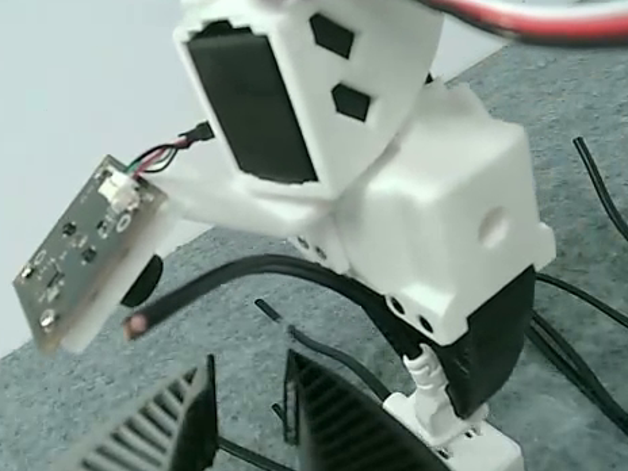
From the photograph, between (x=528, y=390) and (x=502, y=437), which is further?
(x=528, y=390)

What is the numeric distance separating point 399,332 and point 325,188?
66 millimetres

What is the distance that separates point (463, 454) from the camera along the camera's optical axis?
221mm

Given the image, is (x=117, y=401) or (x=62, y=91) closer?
(x=117, y=401)

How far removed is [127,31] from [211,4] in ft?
1.074

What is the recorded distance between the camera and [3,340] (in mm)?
425

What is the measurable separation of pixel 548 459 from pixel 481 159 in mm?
149

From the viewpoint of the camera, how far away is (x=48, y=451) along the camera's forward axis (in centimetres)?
32.8

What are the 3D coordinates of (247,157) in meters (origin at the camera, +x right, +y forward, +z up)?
(-0.015, 0.132, 0.017)

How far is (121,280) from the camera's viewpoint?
119 mm

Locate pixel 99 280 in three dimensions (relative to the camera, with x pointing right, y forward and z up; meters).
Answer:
(-0.042, 0.117, -0.009)

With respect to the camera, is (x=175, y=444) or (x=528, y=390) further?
(x=528, y=390)

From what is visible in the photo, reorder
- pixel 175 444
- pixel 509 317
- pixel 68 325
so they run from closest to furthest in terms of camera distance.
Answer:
pixel 175 444 < pixel 68 325 < pixel 509 317

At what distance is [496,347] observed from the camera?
0.160 meters

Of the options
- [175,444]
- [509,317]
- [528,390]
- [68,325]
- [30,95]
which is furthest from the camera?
[30,95]

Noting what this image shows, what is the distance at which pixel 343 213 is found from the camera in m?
0.143

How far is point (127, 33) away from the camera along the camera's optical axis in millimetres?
412

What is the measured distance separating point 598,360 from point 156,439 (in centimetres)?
22.0

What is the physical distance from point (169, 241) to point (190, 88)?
0.116m

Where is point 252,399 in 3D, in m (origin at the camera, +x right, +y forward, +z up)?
(-0.031, 0.306, -0.084)

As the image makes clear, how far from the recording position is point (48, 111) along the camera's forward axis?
0.399 m

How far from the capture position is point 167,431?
3.69 inches

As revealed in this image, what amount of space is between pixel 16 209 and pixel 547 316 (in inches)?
13.18
